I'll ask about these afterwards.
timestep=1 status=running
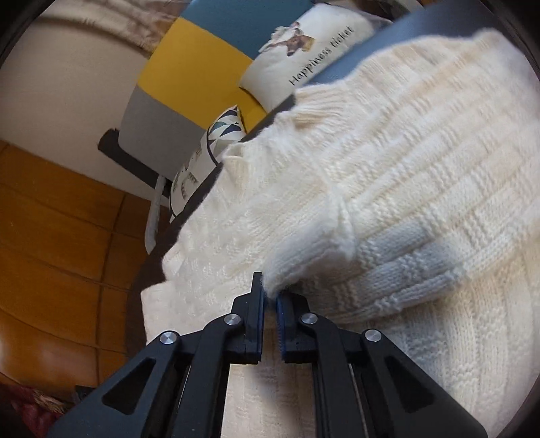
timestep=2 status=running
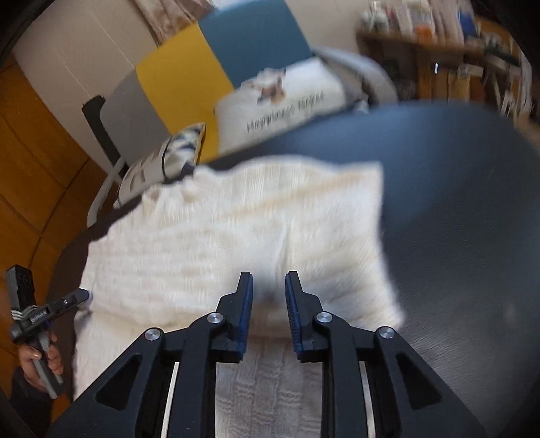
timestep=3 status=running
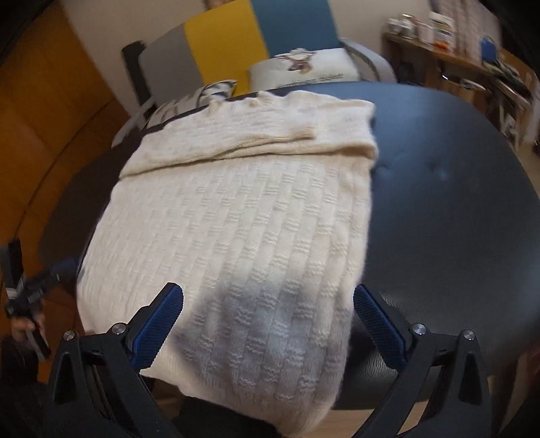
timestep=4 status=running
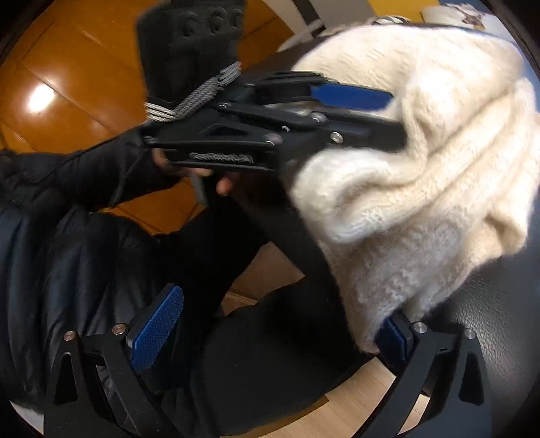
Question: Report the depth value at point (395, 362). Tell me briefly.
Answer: The depth at point (395, 362) is 2.1 inches.

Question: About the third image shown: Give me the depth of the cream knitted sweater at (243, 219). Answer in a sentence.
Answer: The cream knitted sweater at (243, 219) sits 9.8 inches from the camera.

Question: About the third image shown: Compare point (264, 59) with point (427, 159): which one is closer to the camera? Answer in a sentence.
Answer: When point (264, 59) and point (427, 159) are compared by distance to the camera, the closer is point (427, 159).

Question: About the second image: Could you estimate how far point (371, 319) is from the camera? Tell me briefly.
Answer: The camera sees point (371, 319) at a depth of 3.9 inches.

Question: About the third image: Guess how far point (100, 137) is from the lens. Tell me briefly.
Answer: Point (100, 137) lies at roughly 40.7 inches from the camera.

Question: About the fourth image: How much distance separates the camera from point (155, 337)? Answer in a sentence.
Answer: Relative to the camera, point (155, 337) sits at a depth of 2.8 inches.

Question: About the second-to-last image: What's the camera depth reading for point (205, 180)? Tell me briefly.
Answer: The photo places point (205, 180) at a depth of 12.2 inches.

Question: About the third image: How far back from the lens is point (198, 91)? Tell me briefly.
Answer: Point (198, 91) has a depth from the camera of 33.5 inches.

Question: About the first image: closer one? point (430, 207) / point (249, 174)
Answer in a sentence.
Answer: Of point (249, 174) and point (430, 207), the one nearer the lens is point (430, 207).

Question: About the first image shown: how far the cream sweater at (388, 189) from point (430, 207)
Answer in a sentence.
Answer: As the crow flies, the cream sweater at (388, 189) to point (430, 207) is 1.0 inches.

